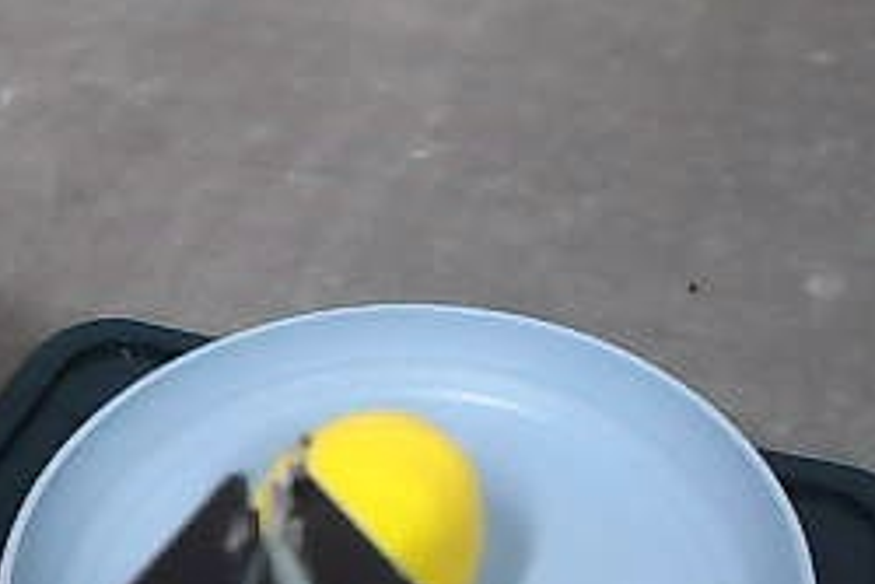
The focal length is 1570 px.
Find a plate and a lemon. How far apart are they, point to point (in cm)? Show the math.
Plate: pixel (645, 575), depth ≈ 40.2 cm
Lemon: pixel (404, 480), depth ≈ 37.3 cm
Offset in the image plane ≈ 7.0 cm
Depth offset = 40.2 - 37.3 = 2.9 cm
Total distance = √(offset in the image plane² + depth offset²) = √(7.0² + 2.9²) = 7.6 cm
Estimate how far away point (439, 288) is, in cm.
52.5
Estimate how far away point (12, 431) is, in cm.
47.2
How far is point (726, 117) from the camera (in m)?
0.59
